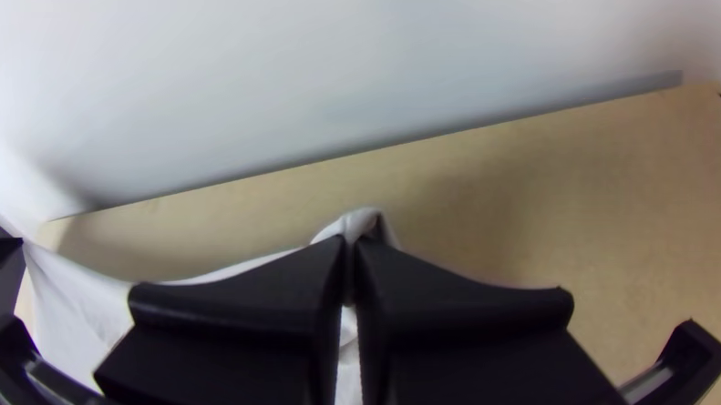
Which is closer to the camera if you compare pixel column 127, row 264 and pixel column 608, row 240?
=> pixel column 608, row 240
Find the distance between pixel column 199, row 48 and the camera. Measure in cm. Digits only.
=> 18.0
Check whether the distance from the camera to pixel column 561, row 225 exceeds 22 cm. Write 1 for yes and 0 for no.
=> 0
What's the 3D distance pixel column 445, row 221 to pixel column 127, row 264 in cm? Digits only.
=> 30.2
